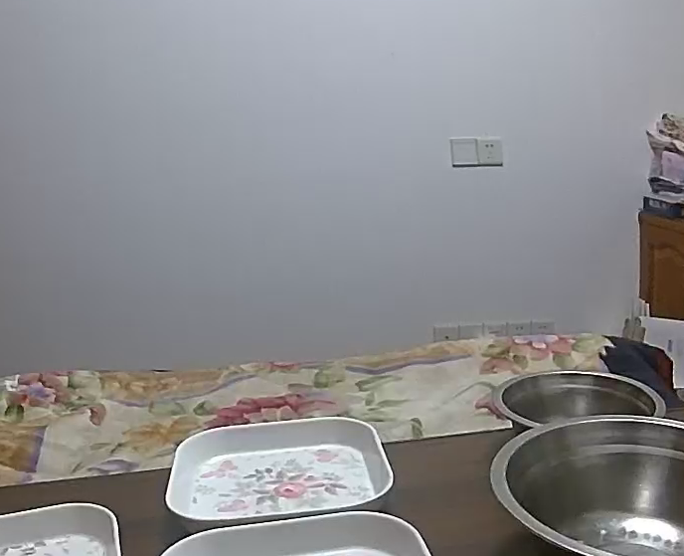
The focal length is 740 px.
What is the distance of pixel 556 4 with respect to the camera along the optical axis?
7.187ft

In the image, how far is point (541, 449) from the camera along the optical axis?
1.345 feet

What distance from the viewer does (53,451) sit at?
1164 mm

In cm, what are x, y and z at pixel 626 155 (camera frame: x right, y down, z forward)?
(92.7, -43.7, 229.2)

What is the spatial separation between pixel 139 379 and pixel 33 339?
2.634 ft

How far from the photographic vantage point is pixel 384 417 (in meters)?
1.28

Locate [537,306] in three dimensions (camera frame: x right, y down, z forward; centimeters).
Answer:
(62.8, 7.3, 234.0)

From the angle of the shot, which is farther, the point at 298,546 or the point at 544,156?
the point at 544,156

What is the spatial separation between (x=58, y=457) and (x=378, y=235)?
1.32m

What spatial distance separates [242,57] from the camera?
6.908 ft

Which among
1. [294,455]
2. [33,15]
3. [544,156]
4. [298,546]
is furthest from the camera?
[544,156]

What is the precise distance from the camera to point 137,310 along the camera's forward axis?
218.5cm

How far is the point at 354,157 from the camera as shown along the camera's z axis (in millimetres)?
2199

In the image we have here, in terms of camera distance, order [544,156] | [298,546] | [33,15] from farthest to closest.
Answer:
[544,156] → [33,15] → [298,546]

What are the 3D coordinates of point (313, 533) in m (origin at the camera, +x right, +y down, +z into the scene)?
(-0.015, 0.142, 0.397)

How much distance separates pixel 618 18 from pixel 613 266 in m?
0.83

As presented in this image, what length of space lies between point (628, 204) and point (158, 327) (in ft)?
5.11

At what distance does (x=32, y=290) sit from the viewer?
2131mm

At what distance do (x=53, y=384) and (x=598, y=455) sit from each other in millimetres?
1263

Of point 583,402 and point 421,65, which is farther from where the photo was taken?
point 421,65

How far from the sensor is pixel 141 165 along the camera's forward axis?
212.0 cm

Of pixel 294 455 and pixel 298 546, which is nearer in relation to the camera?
pixel 298 546

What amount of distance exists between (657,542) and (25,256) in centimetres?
208.0
